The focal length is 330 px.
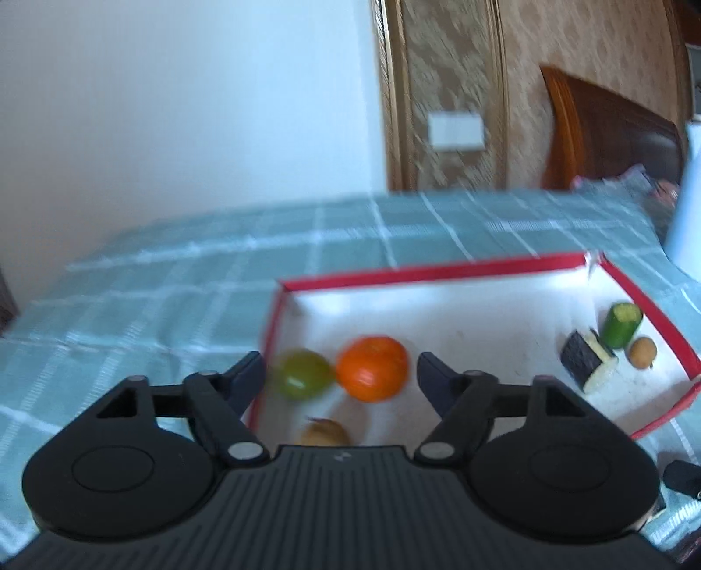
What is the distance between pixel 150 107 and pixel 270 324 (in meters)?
0.72

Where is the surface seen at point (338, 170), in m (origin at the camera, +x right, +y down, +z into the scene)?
(-0.007, -0.277, 0.815)

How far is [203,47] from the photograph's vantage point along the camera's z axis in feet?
1.92

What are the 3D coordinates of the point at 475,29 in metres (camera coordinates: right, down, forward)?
(0.364, -0.676, 0.642)

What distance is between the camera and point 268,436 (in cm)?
17.2

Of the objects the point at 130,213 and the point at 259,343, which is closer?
the point at 259,343

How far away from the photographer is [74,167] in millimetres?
609

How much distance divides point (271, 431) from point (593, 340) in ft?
0.71

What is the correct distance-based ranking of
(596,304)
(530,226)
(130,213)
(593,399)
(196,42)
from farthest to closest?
(130,213) > (196,42) > (530,226) > (596,304) > (593,399)

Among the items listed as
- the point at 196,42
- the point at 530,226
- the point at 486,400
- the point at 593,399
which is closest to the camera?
the point at 486,400

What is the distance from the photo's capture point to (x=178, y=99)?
0.63m

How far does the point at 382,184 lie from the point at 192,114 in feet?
1.66

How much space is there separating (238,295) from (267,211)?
0.27 m

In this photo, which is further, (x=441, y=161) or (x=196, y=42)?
(x=441, y=161)

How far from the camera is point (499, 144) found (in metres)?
0.82

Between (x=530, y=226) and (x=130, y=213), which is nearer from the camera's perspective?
(x=530, y=226)

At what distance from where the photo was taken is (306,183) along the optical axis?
810 mm

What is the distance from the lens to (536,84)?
0.81 meters

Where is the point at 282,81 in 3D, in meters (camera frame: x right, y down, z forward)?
(-0.143, -0.472, 0.679)

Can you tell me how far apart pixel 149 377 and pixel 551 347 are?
321 mm

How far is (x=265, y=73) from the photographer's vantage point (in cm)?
65.9

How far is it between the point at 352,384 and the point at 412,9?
84.0 centimetres

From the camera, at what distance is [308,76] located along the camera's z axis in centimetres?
69.0
